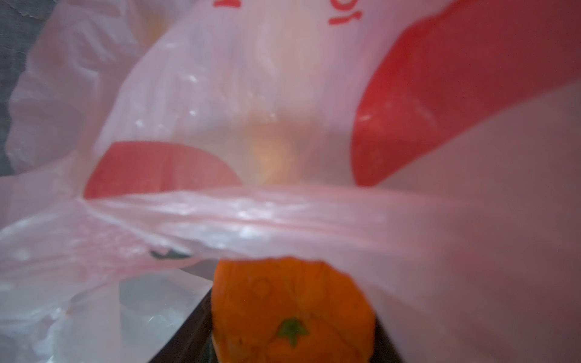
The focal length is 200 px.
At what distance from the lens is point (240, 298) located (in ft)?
0.199

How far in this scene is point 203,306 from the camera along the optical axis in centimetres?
6.4

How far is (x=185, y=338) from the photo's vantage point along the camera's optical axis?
55mm

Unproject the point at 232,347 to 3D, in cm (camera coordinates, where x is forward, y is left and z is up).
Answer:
(5.9, 1.6, -4.6)

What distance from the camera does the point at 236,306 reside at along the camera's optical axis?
0.061 meters

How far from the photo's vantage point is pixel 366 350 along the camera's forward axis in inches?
2.25

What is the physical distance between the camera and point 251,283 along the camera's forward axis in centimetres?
6.3

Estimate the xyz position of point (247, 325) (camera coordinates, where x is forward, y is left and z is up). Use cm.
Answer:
(5.8, 1.1, -4.0)

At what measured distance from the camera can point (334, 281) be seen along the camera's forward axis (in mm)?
62

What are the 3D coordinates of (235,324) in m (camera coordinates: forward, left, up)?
(0.059, 0.015, -0.040)

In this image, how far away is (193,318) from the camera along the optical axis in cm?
6.1

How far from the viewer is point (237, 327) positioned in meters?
0.059
